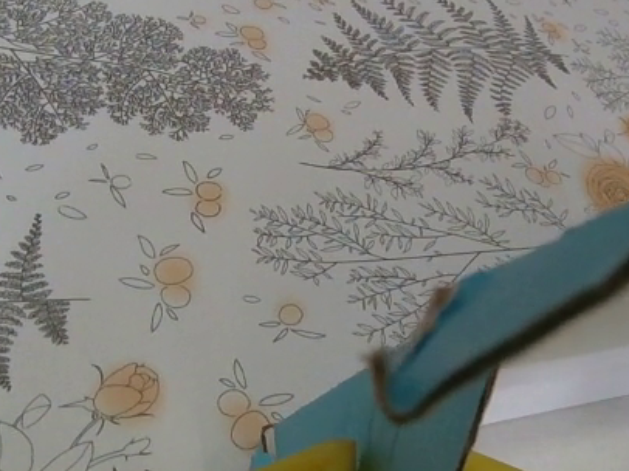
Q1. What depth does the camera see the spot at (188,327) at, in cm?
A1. roughly 20.3 centimetres

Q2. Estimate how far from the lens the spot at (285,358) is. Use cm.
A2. roughly 20.4 centimetres

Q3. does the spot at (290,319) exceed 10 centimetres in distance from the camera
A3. yes

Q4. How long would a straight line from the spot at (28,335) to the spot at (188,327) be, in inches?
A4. roughly 1.9 inches

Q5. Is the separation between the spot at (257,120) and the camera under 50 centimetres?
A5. yes

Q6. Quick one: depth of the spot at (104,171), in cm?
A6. roughly 23.0 centimetres

